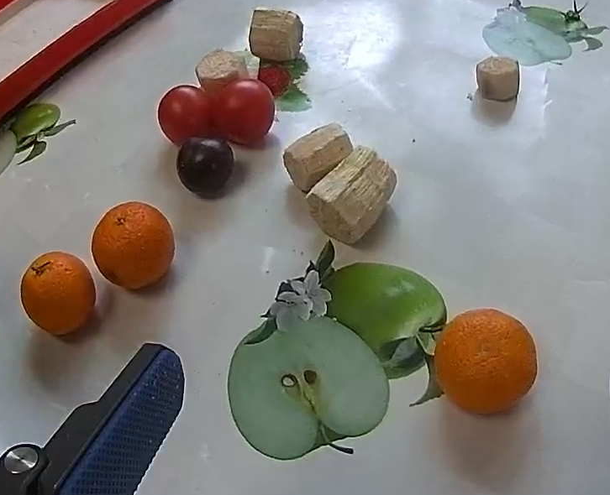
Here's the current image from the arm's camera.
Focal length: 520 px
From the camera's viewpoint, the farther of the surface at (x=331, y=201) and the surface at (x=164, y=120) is the surface at (x=164, y=120).
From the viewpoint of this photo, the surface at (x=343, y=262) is 8.5 inches away.
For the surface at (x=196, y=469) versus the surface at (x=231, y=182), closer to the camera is the surface at (x=196, y=469).
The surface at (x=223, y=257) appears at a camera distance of 8.9 inches.
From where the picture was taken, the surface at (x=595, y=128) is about 9.6 inches away.
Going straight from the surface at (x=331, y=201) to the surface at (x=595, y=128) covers 6.2 inches.
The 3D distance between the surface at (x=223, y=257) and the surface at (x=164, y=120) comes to 3.4 inches.
